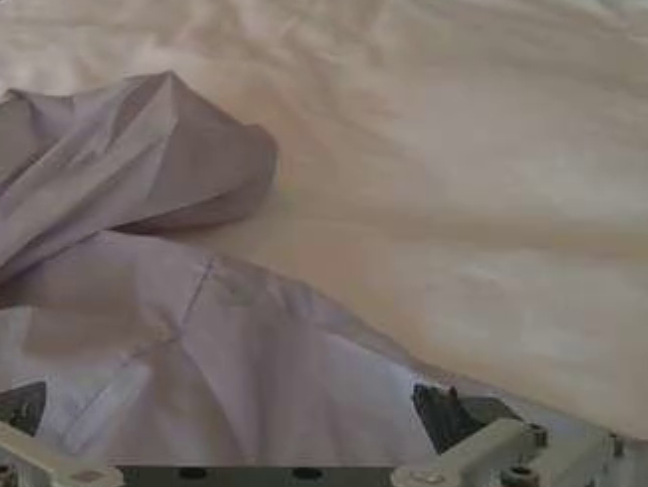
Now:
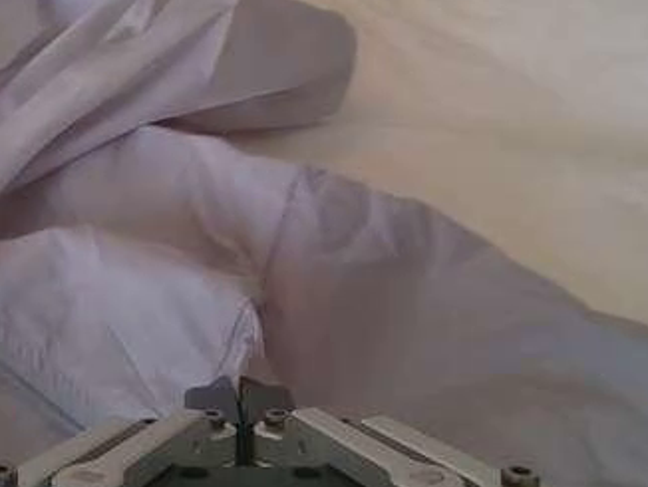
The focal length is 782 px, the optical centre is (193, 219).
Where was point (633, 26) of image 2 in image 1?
[518, 121]
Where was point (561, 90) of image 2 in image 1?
[450, 180]
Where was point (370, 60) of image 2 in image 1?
[299, 157]
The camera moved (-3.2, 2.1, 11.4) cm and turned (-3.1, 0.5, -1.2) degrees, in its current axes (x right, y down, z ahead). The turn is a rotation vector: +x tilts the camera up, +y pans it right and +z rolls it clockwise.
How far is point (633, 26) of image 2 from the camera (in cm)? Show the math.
Match in image 1: (518, 121)
Lens distortion: small
With the camera's turn undone = (518, 121) rotated by (3.1, -0.5, 1.2) degrees = (515, 85)
Disparity in x = 515 − 633 = -118 px
Pixels from centre = 515 − 193 = 322 px
Depth = (focal length × move right − pixels from centre × move ahead) ÷ disparity = (782 × (-3.2) − 322 × 11.4) ÷ (-118) = (-2502.4 − 3670.8) ÷ (-118) = -6173.2 ÷ (-118) = 52.3 cm
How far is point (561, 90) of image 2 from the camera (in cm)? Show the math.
Match in image 1: (450, 180)
Lens distortion: small
With the camera's turn undone = (450, 180) rotated by (3.1, -0.5, 1.2) degrees = (445, 143)
Disparity in x = 445 − 561 = -116 px
Pixels from centre = 445 − 193 = 252 px
Depth = (focal length × move right − pixels from centre × move ahead) ÷ disparity = (782 × (-3.2) − 252 × 11.4) ÷ (-116) = (-2502.4 − 2872.8) ÷ (-116) = -5375.2 ÷ (-116) = 46.3 cm
